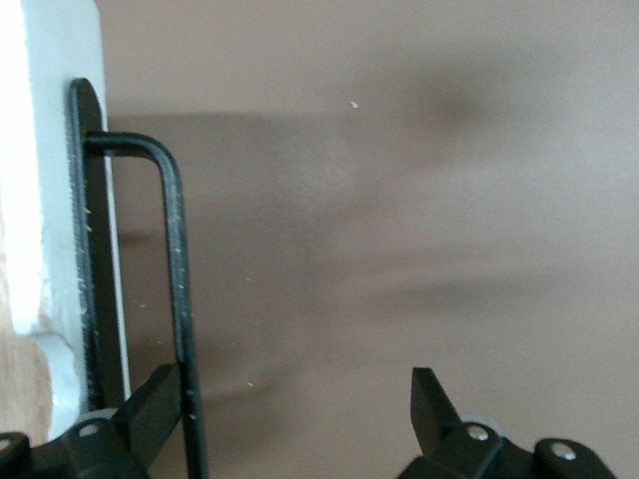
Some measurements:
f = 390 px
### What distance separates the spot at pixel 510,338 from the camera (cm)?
33.8

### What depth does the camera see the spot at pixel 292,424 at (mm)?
301

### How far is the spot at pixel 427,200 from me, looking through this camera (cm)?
32.8

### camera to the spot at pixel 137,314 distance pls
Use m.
0.283

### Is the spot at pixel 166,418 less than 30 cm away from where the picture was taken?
yes

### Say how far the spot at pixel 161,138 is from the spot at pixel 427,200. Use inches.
8.6

